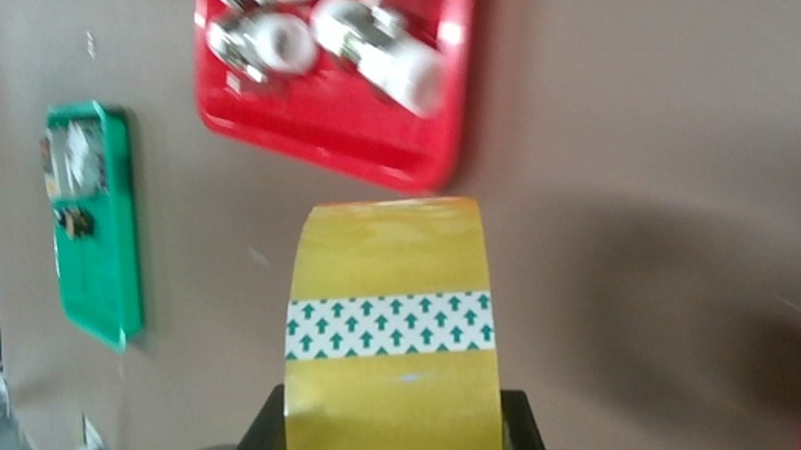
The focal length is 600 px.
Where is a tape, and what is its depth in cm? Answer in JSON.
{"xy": [395, 416], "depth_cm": 13.6}
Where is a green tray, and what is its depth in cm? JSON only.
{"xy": [92, 198], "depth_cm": 87.2}
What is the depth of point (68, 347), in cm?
105.2
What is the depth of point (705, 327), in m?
0.295
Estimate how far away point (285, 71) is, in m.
0.478
